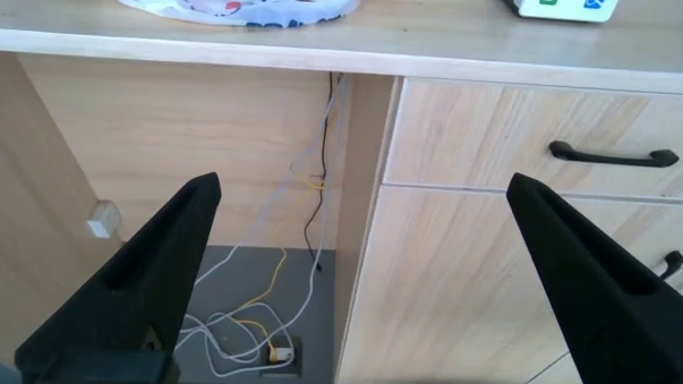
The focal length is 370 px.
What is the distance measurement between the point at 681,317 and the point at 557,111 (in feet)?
1.062

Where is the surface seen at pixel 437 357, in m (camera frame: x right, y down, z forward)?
(0.196, 0.340, 0.781)

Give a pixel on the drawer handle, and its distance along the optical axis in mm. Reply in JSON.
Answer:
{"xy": [612, 156], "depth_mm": 381}

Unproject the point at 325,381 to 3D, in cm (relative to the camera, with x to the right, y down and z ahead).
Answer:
(-4.6, 53.7, 107.6)

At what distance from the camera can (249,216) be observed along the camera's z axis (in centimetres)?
124.4

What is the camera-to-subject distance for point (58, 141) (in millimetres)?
1002

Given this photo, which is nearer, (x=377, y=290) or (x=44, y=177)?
(x=377, y=290)

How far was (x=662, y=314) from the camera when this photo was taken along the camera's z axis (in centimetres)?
7.8

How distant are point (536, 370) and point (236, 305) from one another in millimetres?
838

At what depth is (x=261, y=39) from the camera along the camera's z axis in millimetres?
321

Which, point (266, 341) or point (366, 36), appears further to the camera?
point (266, 341)

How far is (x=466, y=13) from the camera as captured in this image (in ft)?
1.324

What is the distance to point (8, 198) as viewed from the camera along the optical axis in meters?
0.860

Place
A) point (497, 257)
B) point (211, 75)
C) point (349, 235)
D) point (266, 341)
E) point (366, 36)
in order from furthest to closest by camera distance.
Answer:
point (266, 341) → point (211, 75) → point (349, 235) → point (497, 257) → point (366, 36)

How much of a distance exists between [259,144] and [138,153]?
345 mm

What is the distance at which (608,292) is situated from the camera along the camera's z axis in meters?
0.085

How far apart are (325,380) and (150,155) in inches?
31.46

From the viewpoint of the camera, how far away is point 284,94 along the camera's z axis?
92.2 centimetres
